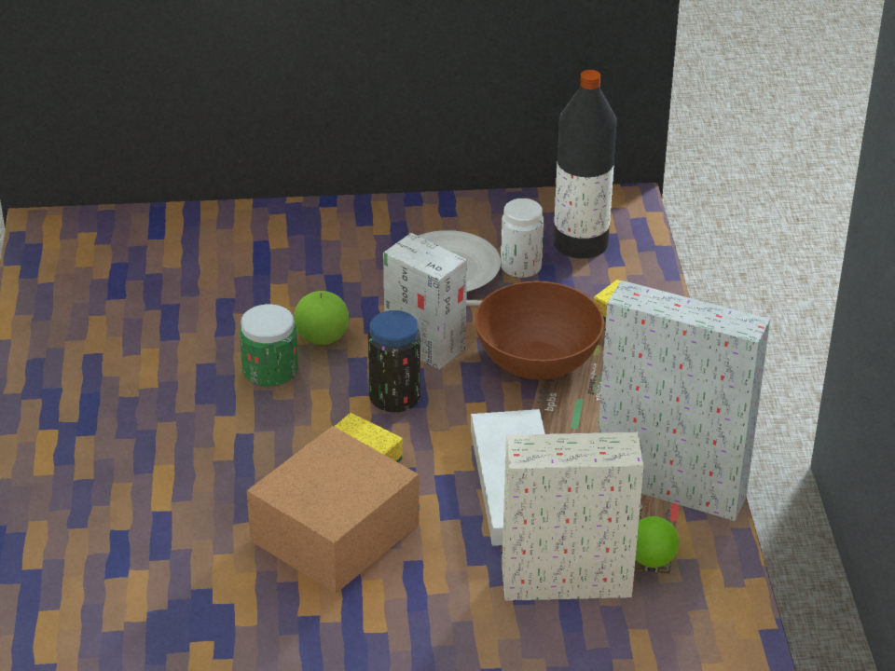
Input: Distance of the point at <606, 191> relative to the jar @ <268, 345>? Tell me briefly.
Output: Looks like 0.61 m.
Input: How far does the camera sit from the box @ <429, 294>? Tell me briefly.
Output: Roughly 2.94 m.
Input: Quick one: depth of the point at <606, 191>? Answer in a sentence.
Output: I'd estimate 3.17 m.
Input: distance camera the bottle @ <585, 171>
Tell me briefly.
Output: Maybe 3.13 m.
